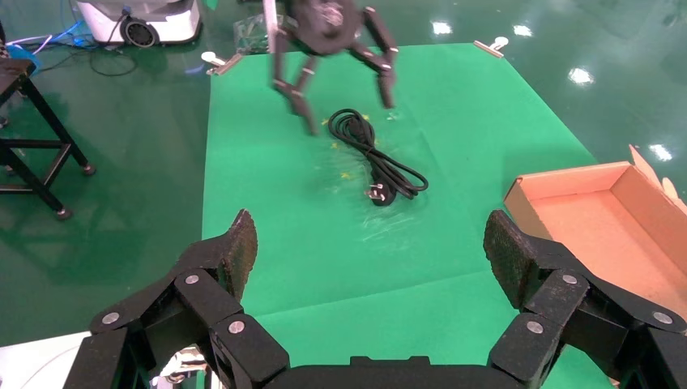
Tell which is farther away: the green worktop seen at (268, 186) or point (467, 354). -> The green worktop seen at (268, 186)
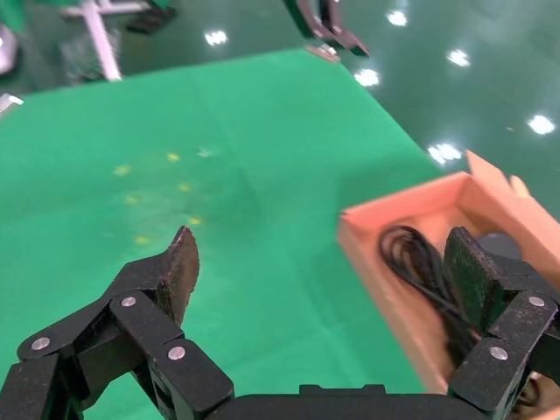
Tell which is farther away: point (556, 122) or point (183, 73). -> Point (556, 122)
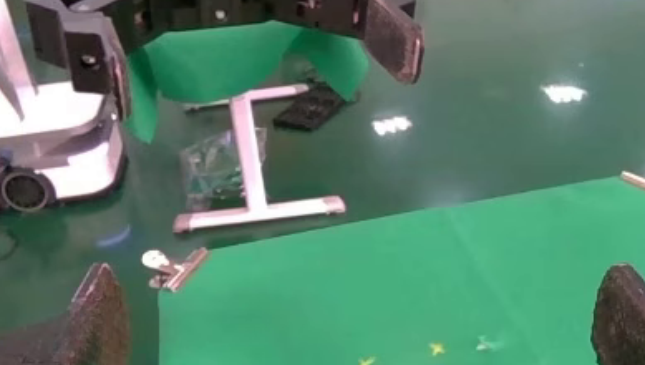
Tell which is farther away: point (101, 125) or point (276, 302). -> Point (101, 125)
